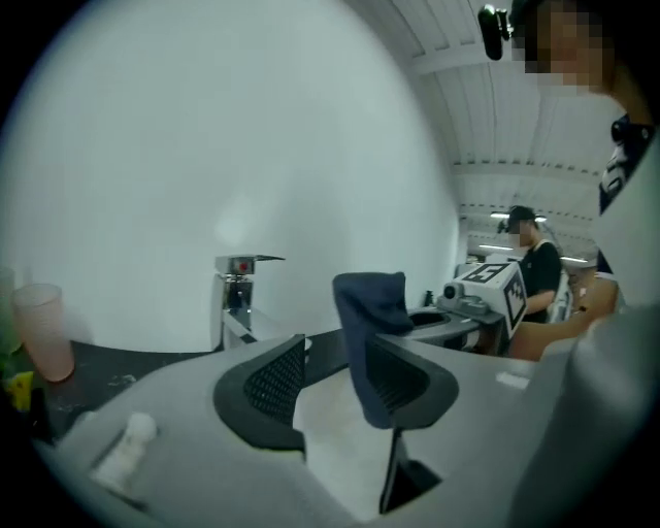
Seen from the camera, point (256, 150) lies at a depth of 22 cm.
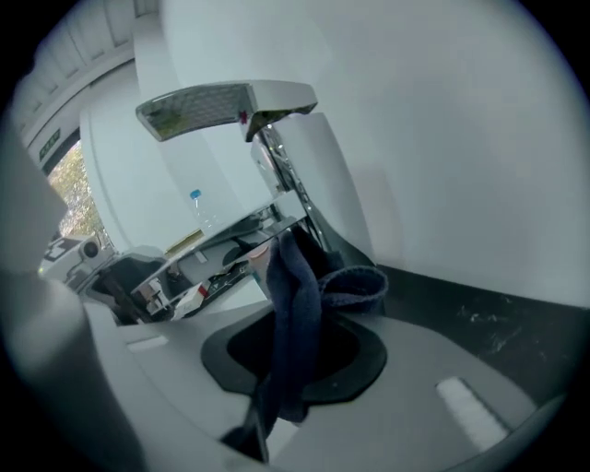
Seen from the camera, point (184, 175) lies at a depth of 42 cm.
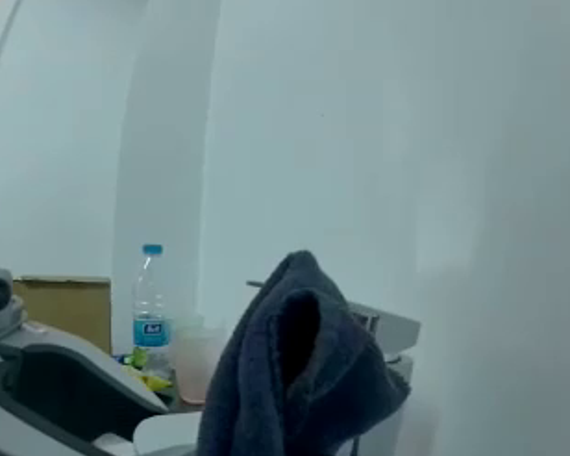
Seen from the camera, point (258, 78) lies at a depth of 48 cm.
